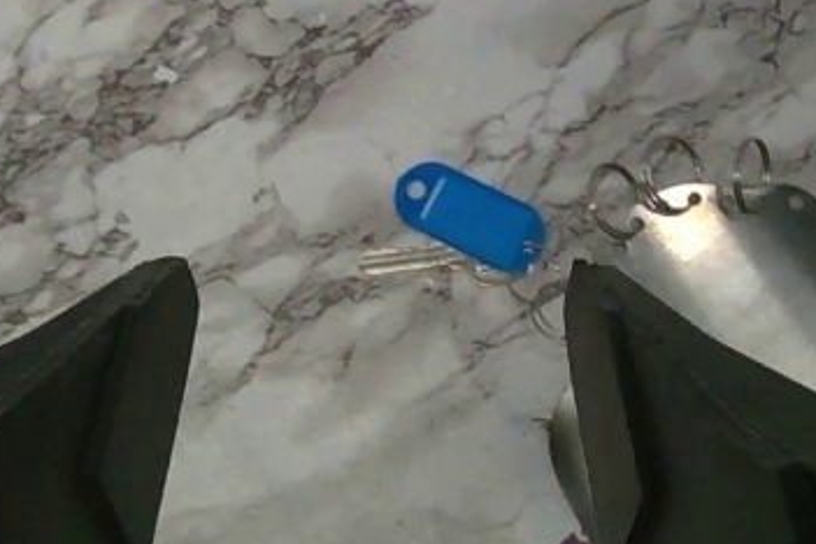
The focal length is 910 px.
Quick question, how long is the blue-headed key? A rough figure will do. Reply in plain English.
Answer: Somewhere around 2 inches.
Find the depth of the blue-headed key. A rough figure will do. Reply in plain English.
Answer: 11 inches.
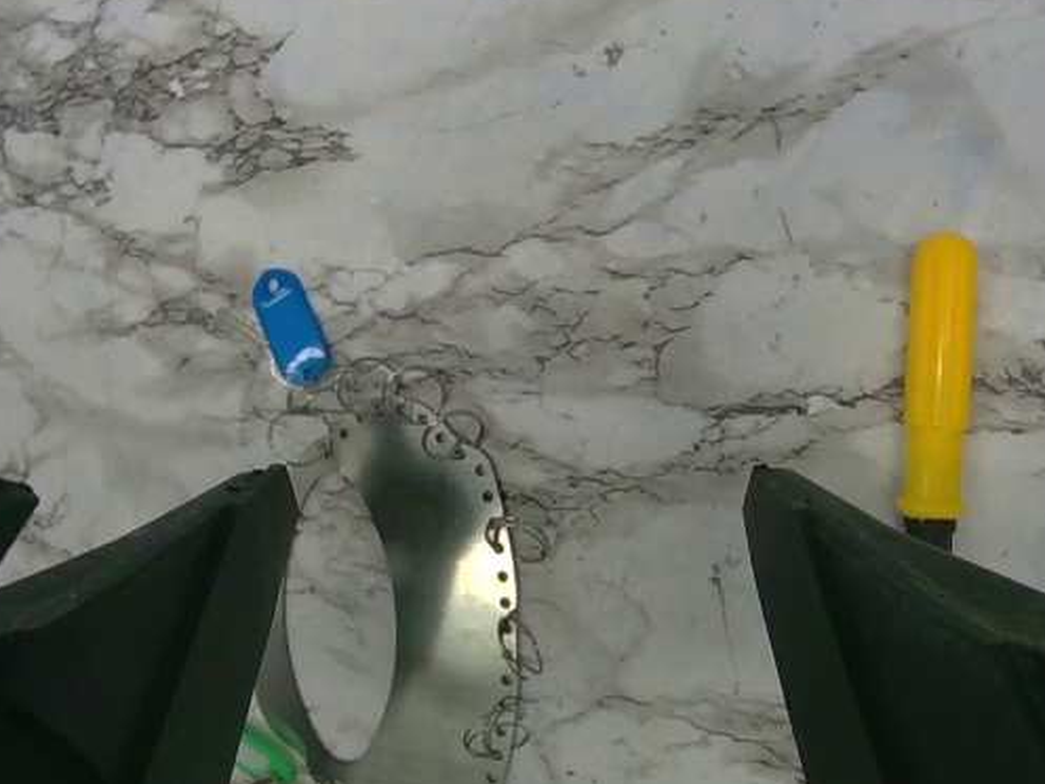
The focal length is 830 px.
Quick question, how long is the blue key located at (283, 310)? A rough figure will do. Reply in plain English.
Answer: Somewhere around 2 inches.
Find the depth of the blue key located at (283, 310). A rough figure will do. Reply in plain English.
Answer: 13 inches.
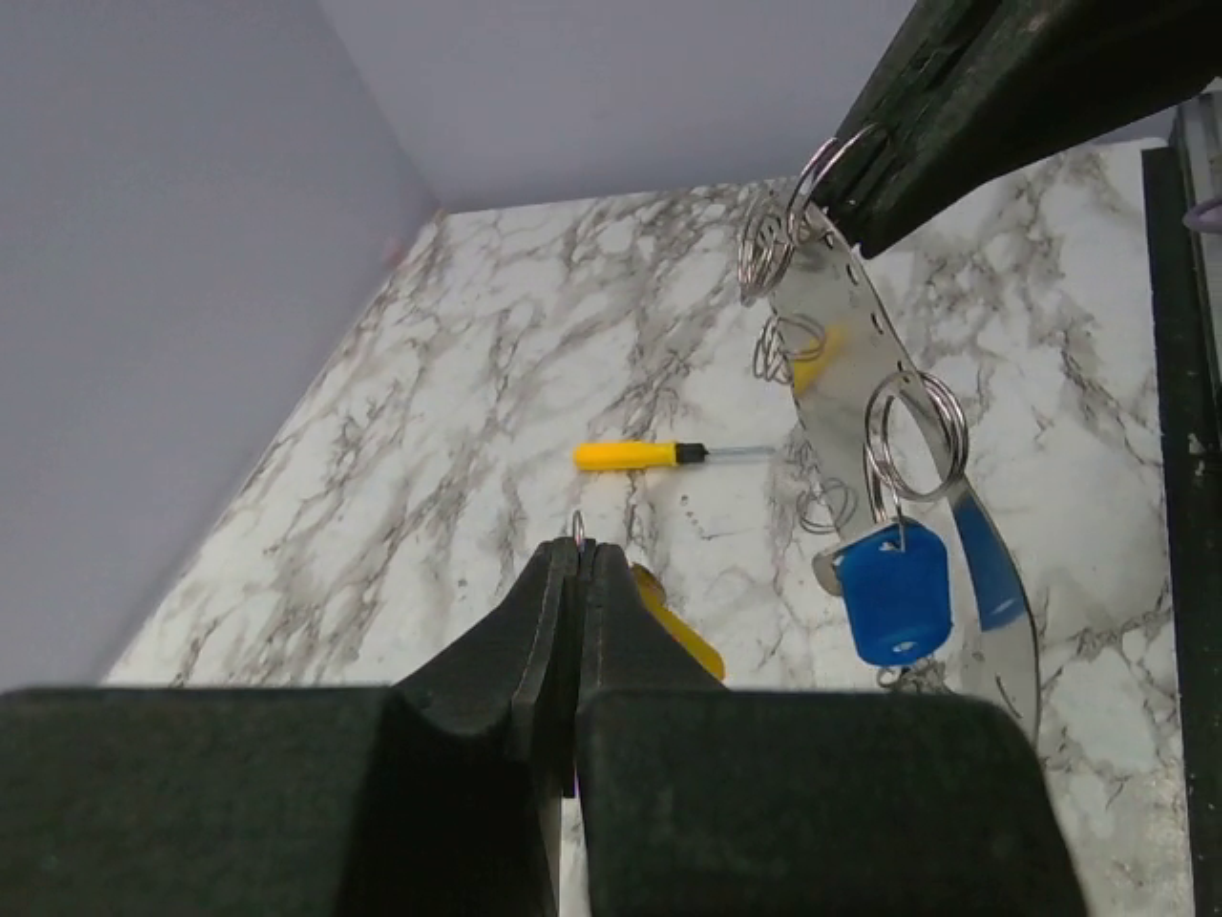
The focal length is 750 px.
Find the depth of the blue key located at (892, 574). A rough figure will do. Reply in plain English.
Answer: 6 inches.
